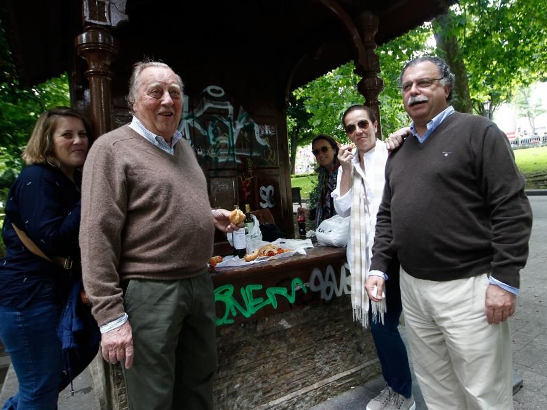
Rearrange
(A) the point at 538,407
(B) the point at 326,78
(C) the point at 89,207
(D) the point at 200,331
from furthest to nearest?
1. (B) the point at 326,78
2. (A) the point at 538,407
3. (D) the point at 200,331
4. (C) the point at 89,207

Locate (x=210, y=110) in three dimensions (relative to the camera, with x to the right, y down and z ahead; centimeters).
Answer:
(-82, -123, 482)

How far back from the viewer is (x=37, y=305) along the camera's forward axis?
196cm

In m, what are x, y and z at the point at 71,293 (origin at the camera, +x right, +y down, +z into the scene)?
(-1.12, 0.49, 2.04)

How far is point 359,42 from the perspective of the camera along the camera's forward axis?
3.76 m

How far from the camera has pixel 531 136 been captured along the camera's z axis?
62.2m

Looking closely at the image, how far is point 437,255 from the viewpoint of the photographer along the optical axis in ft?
6.26

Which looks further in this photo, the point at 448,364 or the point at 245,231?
the point at 245,231

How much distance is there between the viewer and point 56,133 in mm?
2057

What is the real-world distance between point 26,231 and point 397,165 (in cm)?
204

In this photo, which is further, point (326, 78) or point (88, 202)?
point (326, 78)

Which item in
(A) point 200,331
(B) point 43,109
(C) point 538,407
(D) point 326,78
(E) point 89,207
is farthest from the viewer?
(D) point 326,78

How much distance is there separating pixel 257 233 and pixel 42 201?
7.21 ft

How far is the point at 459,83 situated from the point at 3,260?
9.56m

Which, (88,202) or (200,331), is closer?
(88,202)

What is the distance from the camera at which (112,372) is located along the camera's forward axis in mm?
2383

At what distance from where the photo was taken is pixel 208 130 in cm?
480

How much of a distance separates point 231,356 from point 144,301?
3.90ft

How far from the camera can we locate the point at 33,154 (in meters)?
1.98

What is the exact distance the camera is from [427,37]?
870 cm

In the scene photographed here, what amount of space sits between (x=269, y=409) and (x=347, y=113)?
92.0 inches

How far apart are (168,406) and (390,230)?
1578 millimetres

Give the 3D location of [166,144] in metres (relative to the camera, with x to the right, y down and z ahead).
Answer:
(-0.56, -0.31, 1.92)
